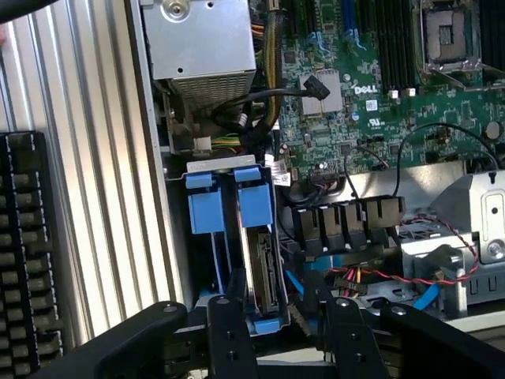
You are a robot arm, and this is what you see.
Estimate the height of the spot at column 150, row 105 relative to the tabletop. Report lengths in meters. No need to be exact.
0.17 m
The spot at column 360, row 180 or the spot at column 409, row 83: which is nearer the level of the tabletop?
the spot at column 360, row 180
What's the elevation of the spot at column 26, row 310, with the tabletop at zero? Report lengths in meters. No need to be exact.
0.04 m
